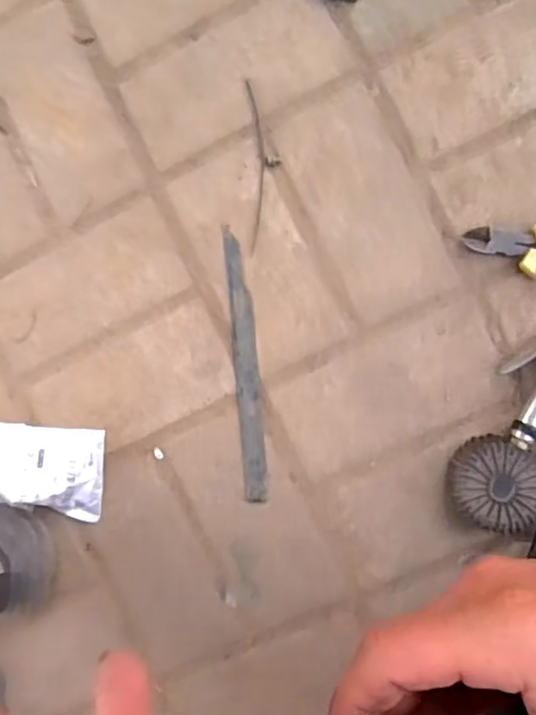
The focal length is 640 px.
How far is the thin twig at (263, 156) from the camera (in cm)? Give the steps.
Edges: (245, 78), (252, 255)
True size ≈ 15.1 cm
Apparent size = √((252 − 245)² + (255 − 78)²) = 177 px
Depth = focal length × true size ÷ apparent size = 640 × 15.1 ÷ 177 = 54.6 cm
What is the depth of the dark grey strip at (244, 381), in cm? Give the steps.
Edges: (232, 232), (258, 503)
True size ≈ 23.4 cm
Apparent size = √((258 − 232)² + (503 − 232)²) = 272 px
Depth = focal length × true size ÷ apparent size = 640 × 23.4 ÷ 272 = 55.1 cm
